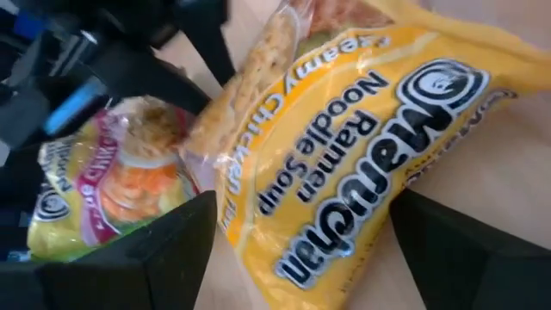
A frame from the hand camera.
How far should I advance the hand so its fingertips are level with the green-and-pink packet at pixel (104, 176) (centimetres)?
5.1 centimetres
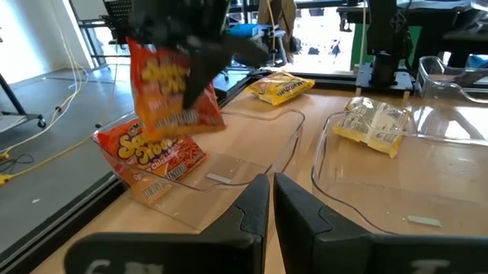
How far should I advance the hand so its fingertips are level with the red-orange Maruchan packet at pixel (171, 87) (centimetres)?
19.6 centimetres
